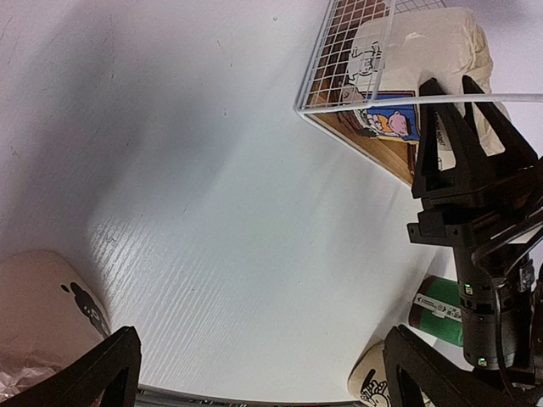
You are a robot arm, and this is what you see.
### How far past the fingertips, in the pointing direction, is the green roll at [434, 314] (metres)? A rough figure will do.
0.22 m

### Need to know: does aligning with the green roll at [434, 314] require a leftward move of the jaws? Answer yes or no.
No

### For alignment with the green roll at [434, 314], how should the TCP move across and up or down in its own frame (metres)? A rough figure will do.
0.29 m to the right / 0.26 m down

